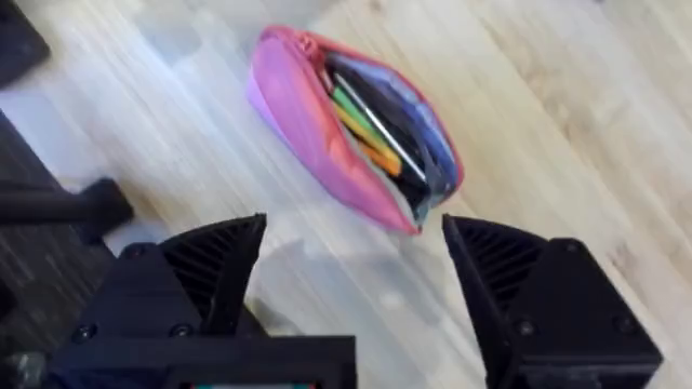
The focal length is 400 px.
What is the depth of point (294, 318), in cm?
39.8
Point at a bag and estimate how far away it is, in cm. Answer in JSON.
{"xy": [361, 162], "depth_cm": 33.5}
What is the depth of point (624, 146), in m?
0.446
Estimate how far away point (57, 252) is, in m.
1.132
